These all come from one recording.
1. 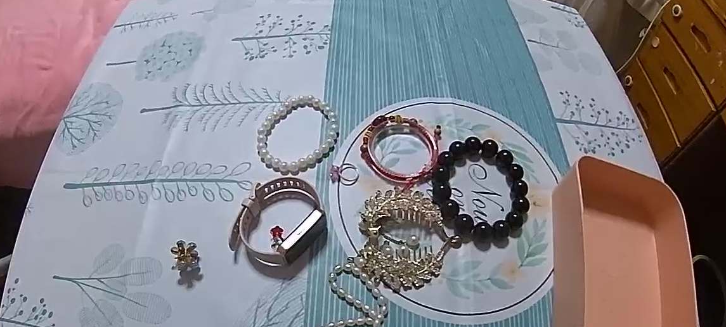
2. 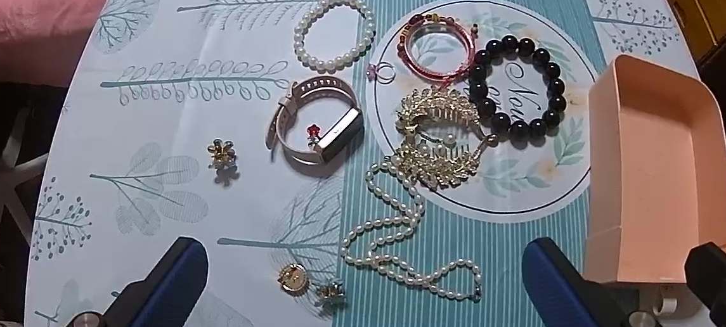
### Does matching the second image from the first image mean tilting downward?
yes

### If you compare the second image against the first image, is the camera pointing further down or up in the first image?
up

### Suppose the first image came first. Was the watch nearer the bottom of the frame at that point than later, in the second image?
yes

